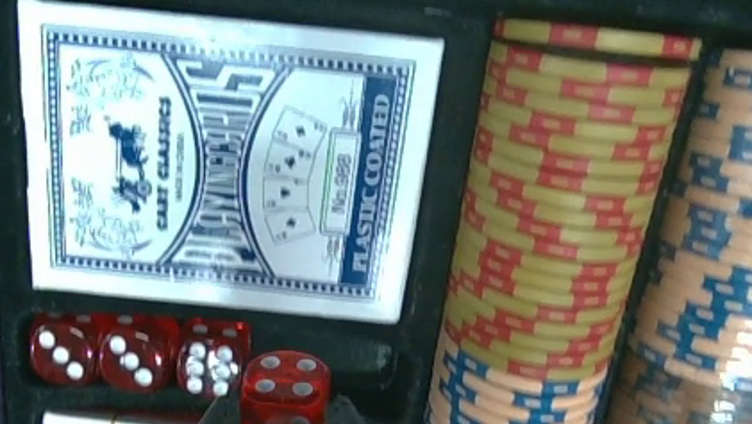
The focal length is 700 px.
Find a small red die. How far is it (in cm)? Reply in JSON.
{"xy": [284, 387], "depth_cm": 13.9}
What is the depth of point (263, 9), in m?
0.145
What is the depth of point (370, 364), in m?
0.179
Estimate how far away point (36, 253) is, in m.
0.168
